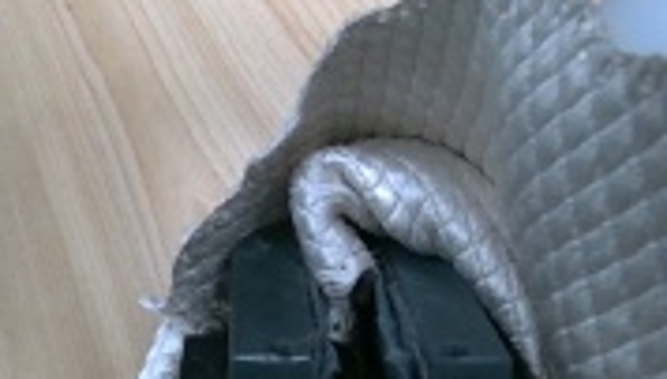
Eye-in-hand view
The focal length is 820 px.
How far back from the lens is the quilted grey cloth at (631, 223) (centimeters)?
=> 8.1 centimeters from the camera.
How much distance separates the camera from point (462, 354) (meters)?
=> The camera is 0.077 meters from point (462, 354).
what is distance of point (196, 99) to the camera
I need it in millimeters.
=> Looks like 265 millimeters.
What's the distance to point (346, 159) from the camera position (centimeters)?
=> The depth is 9.9 centimeters.
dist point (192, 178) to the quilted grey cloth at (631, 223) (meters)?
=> About 0.175 meters.
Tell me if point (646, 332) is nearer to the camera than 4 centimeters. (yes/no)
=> No
